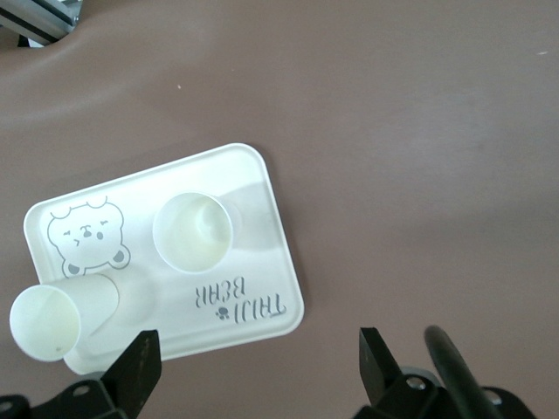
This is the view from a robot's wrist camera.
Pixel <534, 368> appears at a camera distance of 362 mm.
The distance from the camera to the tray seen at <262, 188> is 379 mm.
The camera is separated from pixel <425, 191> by 362 mm.
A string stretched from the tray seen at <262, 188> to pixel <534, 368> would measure 354 mm.
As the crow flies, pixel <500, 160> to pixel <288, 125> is 227 mm.
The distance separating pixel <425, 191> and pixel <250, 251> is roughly 204 mm.
